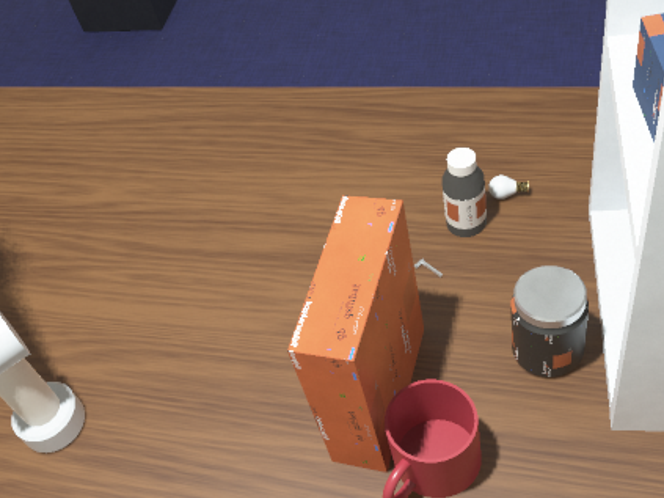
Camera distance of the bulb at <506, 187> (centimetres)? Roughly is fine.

100 cm

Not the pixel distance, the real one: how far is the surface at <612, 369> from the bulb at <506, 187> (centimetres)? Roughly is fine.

26 cm

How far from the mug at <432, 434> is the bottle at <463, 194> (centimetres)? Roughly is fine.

26 cm

